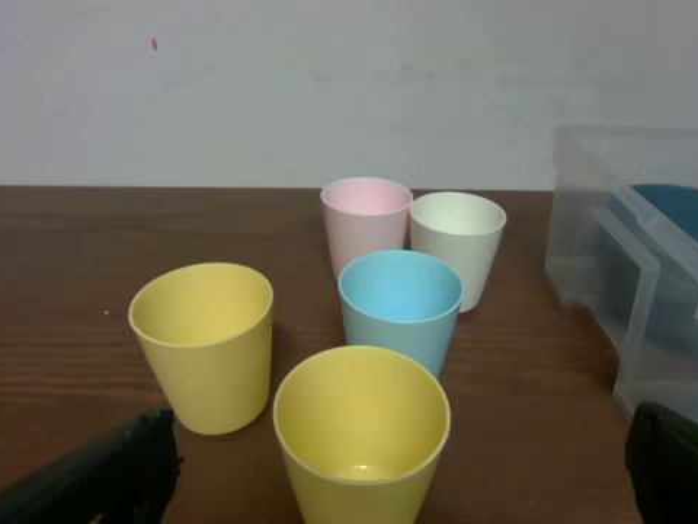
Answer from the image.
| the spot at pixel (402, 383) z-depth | 23.3 centimeters |
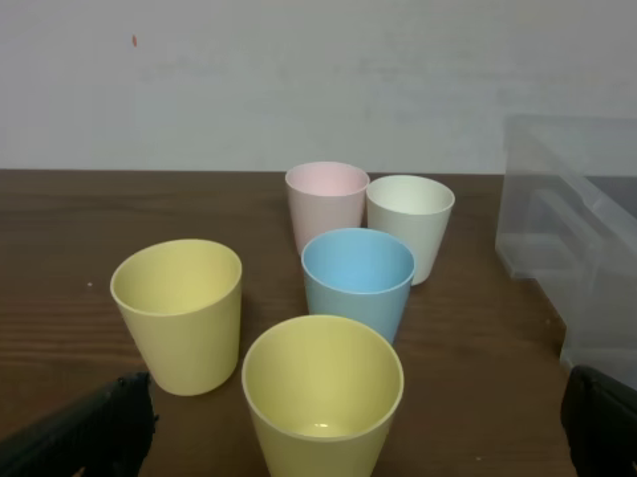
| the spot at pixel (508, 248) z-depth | 40.9 centimeters |
